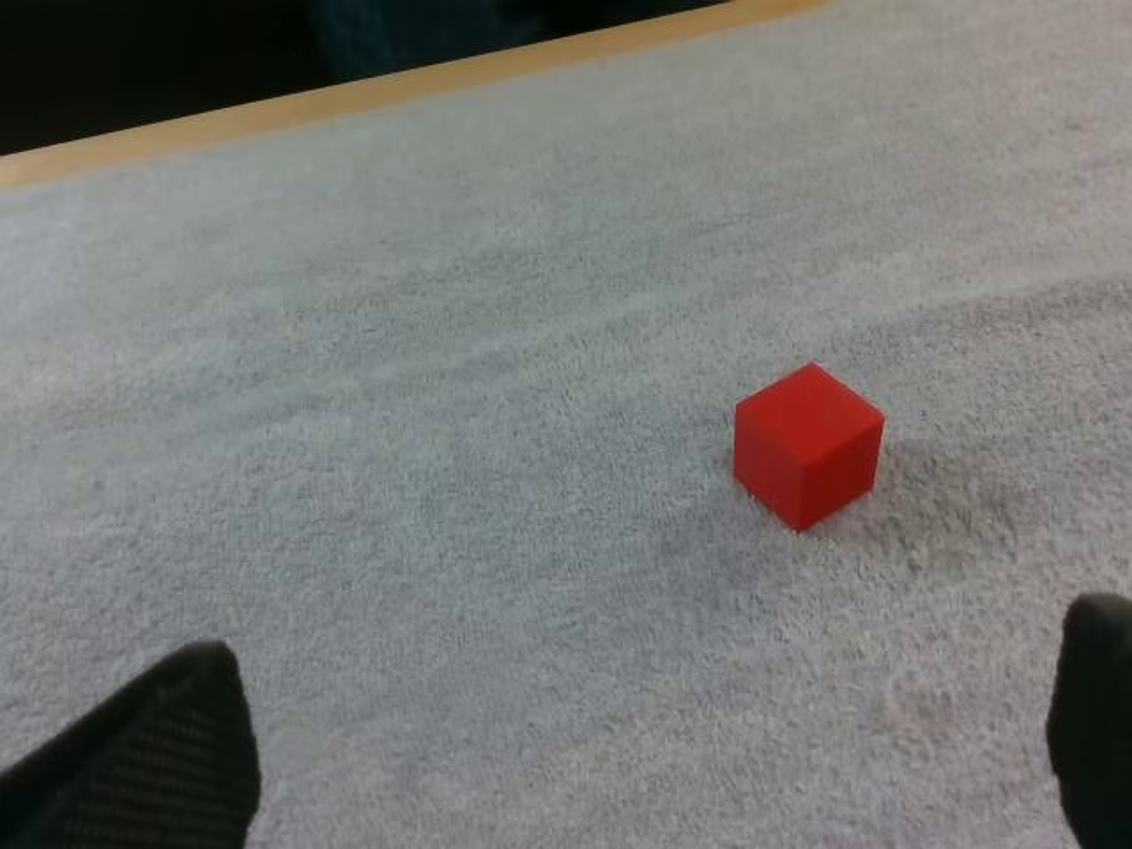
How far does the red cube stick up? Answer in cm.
3.9
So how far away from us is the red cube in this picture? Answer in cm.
38.4
